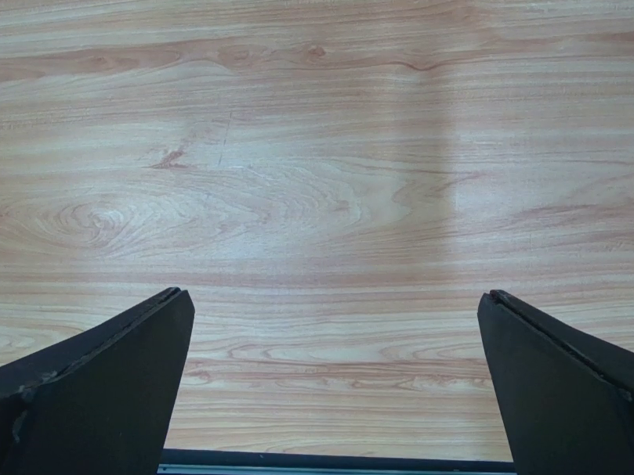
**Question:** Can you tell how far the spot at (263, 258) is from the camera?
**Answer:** 12.6 inches.

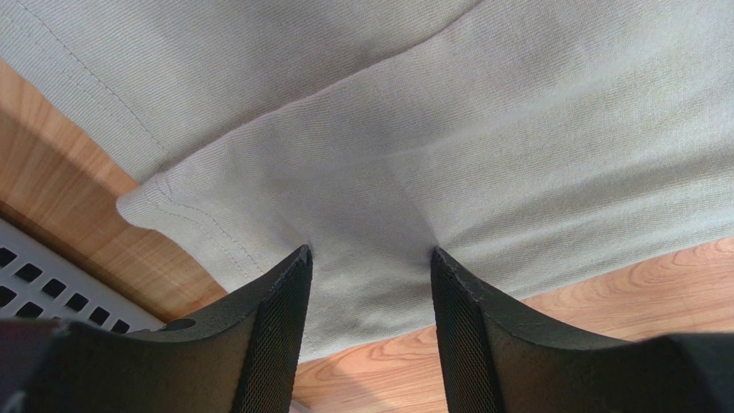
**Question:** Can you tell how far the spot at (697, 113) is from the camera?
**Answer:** 4.2 inches.

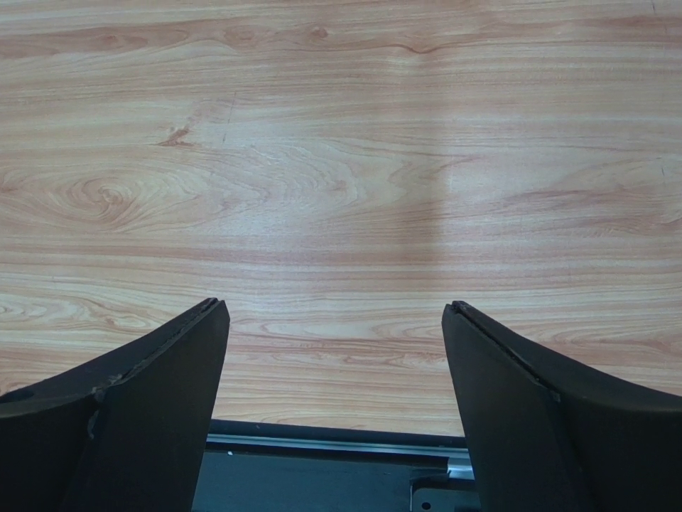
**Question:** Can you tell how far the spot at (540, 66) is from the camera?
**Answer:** 10.1 inches.

